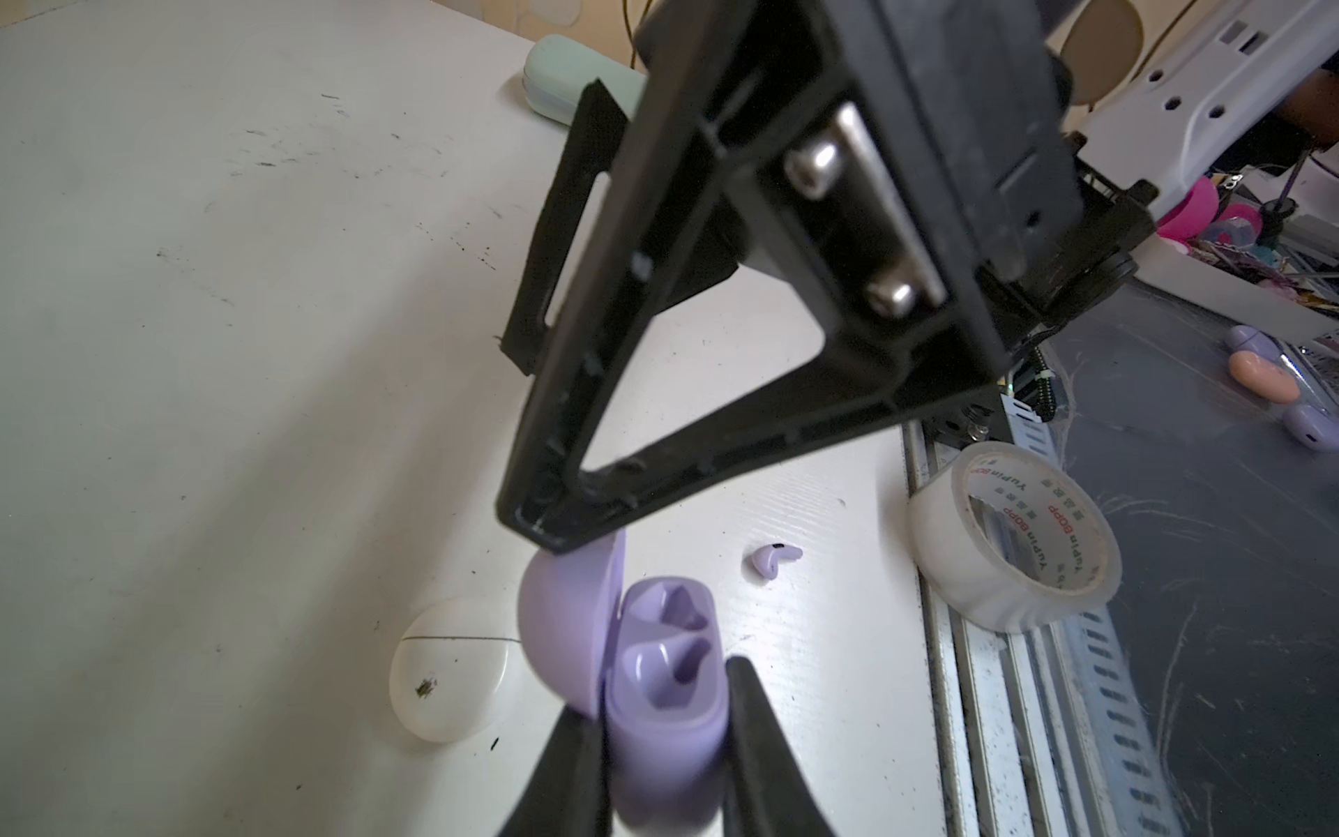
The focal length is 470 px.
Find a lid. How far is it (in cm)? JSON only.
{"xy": [569, 585], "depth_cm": 8.4}
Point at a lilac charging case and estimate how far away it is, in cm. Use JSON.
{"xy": [644, 658], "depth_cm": 7.8}
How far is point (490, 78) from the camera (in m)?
0.459
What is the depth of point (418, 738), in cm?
18.5
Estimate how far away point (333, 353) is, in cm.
26.4
